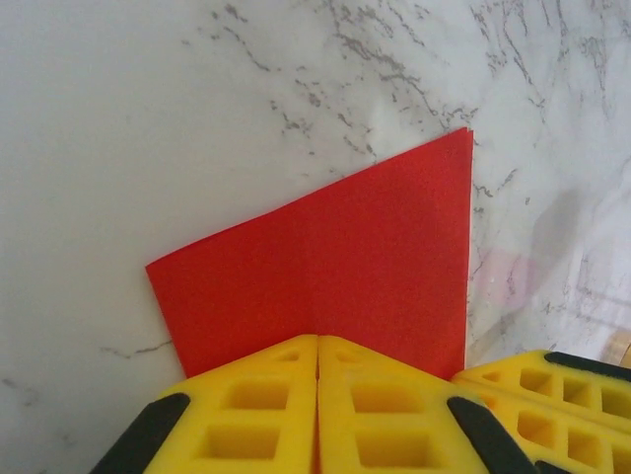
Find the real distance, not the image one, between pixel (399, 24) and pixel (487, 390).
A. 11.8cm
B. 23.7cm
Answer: A
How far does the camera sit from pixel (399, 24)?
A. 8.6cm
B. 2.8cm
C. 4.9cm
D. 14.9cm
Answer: A
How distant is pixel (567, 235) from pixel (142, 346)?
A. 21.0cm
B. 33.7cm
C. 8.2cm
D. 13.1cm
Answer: A
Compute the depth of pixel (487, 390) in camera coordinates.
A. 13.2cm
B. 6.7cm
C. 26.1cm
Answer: A
